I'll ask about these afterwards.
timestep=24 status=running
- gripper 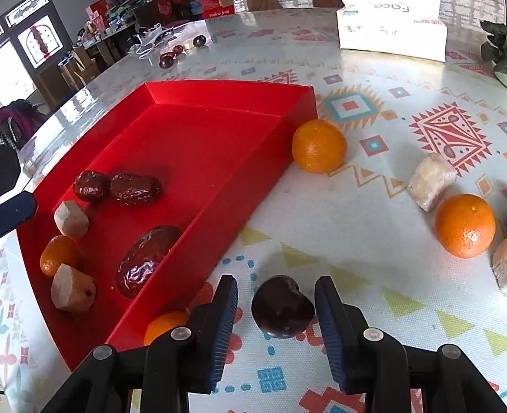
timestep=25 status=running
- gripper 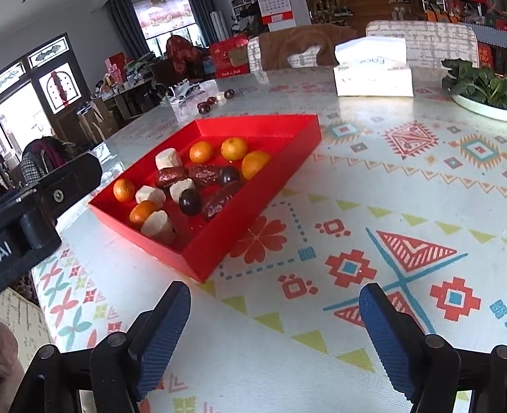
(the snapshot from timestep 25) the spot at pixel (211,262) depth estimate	21 centimetres.
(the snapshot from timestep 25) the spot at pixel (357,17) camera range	284 centimetres.
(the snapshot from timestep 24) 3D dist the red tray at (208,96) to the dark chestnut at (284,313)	22 centimetres.
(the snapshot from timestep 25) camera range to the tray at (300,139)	28 centimetres.
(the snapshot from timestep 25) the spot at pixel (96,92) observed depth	408 centimetres.
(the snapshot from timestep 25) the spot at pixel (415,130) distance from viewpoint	29 centimetres.
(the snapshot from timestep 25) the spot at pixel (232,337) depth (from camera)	16 centimetres.
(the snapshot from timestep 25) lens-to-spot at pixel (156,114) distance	80 centimetres.
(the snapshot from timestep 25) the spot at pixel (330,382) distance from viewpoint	12 centimetres.
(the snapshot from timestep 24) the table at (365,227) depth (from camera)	14 centimetres.
